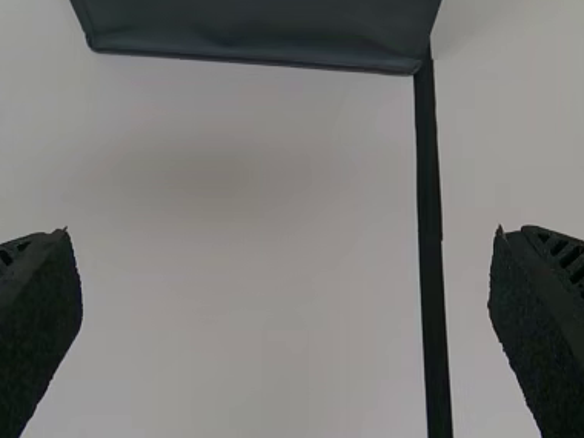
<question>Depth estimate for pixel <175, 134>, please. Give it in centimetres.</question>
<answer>50.6</answer>
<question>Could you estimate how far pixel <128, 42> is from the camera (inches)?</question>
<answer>20.8</answer>
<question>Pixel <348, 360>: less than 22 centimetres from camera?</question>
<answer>Nope.</answer>
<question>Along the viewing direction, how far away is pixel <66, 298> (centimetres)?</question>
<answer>11.3</answer>
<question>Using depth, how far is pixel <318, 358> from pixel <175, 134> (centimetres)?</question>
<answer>21.8</answer>
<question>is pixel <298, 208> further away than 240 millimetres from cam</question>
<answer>Yep.</answer>
